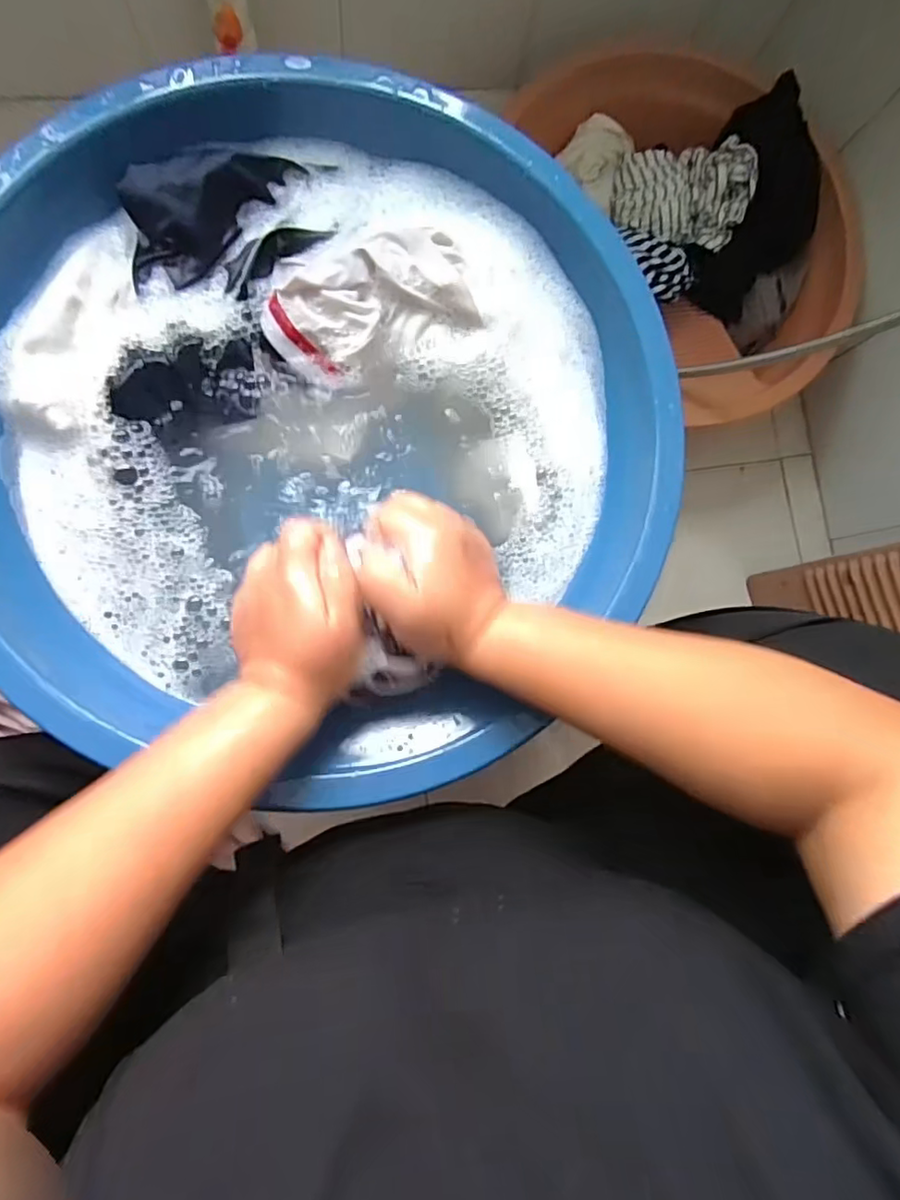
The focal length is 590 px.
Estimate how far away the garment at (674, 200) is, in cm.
75.8
